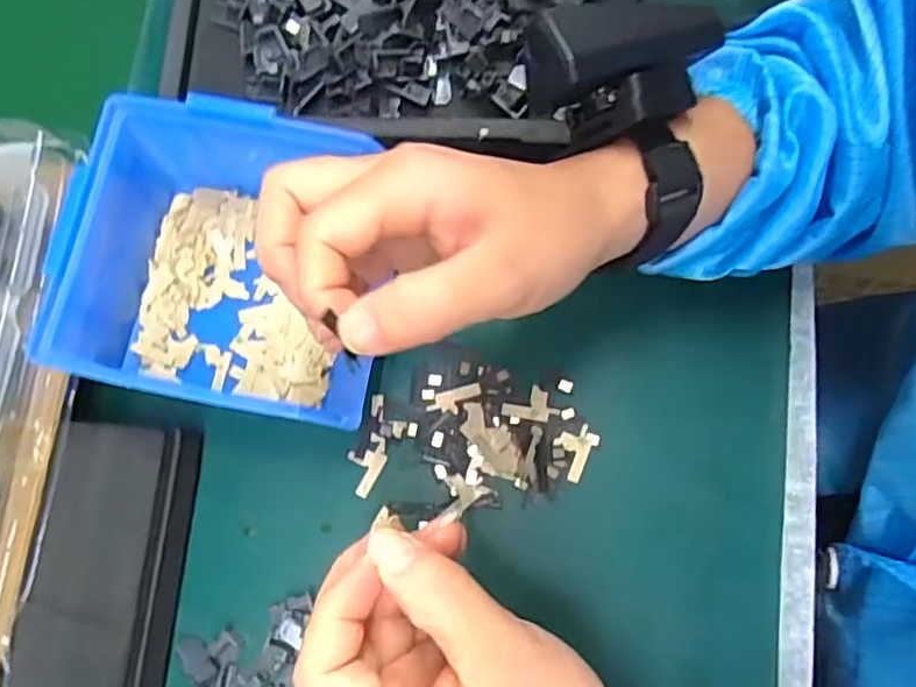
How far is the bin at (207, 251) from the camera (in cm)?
31.7
